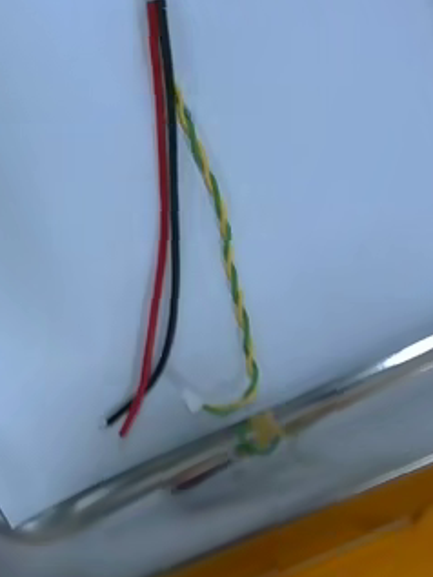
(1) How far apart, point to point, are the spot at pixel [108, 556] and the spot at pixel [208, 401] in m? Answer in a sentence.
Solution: distance from the spot at pixel [108, 556] to the spot at pixel [208, 401] is roughly 0.05 meters
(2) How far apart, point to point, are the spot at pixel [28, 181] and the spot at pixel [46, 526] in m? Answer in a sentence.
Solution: distance from the spot at pixel [28, 181] to the spot at pixel [46, 526] is roughly 0.09 meters
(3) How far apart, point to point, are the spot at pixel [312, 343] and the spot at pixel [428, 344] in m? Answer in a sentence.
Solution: distance from the spot at pixel [312, 343] to the spot at pixel [428, 344] is roughly 0.03 meters
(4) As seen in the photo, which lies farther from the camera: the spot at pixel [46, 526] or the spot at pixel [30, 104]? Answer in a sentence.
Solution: Checking the spot at pixel [46, 526] against the spot at pixel [30, 104], the farther from the camera turns out to be the spot at pixel [46, 526].
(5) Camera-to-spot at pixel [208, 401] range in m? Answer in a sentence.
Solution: From the lens, the spot at pixel [208, 401] is about 0.18 meters away.
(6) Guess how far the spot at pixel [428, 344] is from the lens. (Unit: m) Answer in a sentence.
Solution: The depth of the spot at pixel [428, 344] is 0.18 meters.
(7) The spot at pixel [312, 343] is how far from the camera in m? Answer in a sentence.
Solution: In this image, the depth of the spot at pixel [312, 343] is roughly 0.18 meters.
